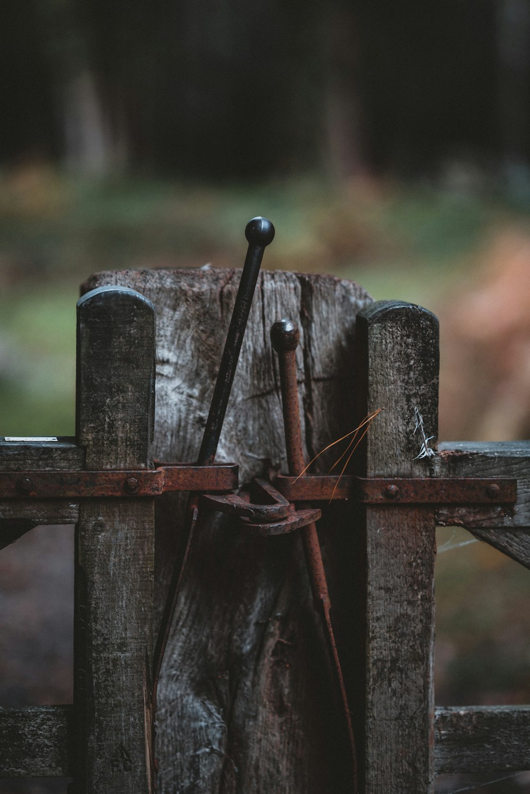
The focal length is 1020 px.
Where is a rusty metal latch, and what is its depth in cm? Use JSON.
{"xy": [399, 491], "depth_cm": 96.8}
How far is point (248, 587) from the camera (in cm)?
102.2
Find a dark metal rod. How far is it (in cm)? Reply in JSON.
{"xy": [216, 419], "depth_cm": 95.2}
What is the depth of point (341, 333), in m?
1.040
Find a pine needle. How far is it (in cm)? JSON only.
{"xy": [352, 440], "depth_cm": 100.4}
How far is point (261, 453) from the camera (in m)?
1.036
